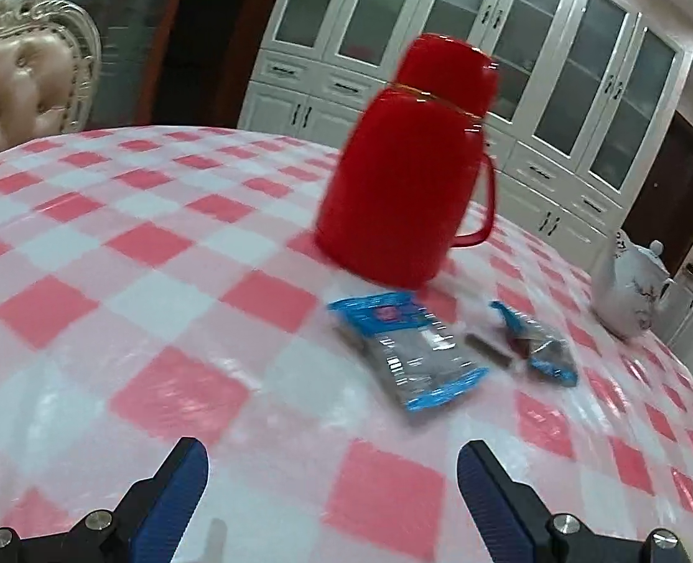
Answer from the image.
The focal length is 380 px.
The distance between the lens and pixel 342,125 is 2.07 meters.
From pixel 342,125 to pixel 605,235 it is 1.68 meters.
distance from pixel 167,114 to pixel 163,99 is roughly 0.10 meters
A straight line from pixel 325,63 to pixel 558,399 would be 2.17 meters long.
The picture puts pixel 167,114 at a depth of 1.72 meters.
